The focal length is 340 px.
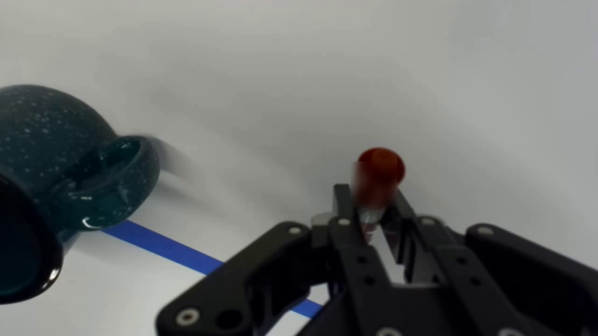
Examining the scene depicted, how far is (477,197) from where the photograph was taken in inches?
11.20

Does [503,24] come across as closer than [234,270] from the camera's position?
No

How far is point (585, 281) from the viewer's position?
9.5cm

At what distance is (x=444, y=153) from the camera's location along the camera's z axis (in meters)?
0.262

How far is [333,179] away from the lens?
0.271 m

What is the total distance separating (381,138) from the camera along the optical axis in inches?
9.99

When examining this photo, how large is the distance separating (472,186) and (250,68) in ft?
0.648

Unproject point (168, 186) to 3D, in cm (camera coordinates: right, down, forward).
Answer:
(-10.4, 1.3, 26.9)

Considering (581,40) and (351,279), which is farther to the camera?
(581,40)

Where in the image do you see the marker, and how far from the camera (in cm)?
(380, 174), 13.4 cm

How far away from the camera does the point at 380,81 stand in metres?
0.231

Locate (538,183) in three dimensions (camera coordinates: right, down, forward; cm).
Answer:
(19.3, 1.1, 27.9)

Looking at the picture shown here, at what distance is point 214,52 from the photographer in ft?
0.717

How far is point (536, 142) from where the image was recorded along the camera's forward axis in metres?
0.259

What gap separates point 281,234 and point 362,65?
0.488 ft

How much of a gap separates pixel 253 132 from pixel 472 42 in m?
0.157

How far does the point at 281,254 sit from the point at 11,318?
0.395m

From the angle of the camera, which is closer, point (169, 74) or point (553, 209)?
point (169, 74)

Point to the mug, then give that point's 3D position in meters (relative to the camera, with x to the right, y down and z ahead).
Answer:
[42, 129], at (-0.142, -0.022, 0.188)
